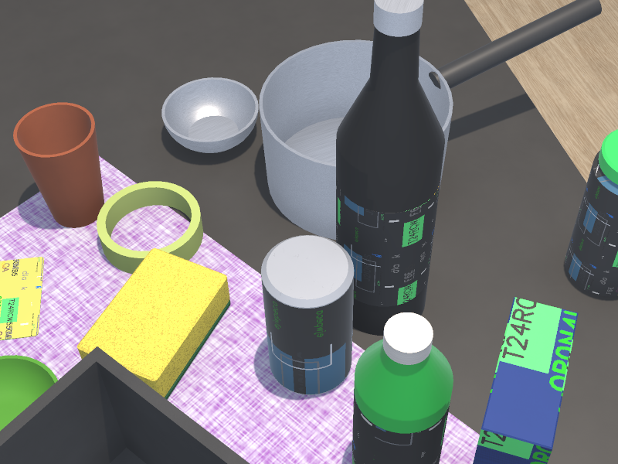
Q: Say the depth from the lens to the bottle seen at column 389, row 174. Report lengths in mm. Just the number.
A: 622
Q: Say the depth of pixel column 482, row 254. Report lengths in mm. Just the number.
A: 817
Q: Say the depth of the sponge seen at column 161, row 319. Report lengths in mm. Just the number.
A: 729
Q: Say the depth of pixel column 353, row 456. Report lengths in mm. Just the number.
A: 670
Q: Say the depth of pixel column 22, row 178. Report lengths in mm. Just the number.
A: 892
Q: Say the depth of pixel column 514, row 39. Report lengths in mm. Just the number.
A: 843
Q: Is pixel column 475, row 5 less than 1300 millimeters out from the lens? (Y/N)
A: N
